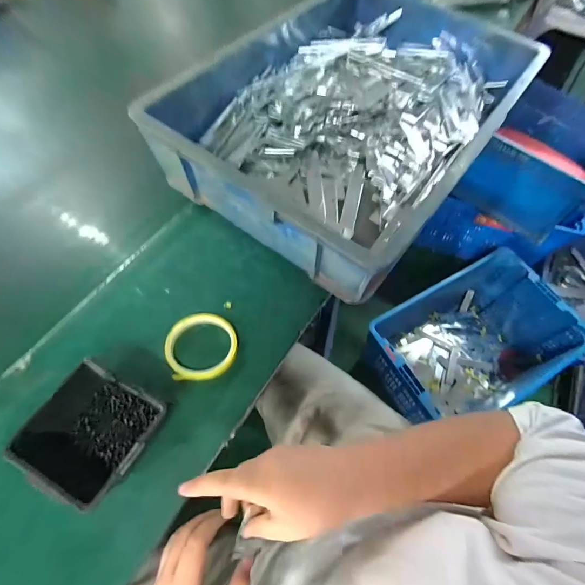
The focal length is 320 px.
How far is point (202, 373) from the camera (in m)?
0.414
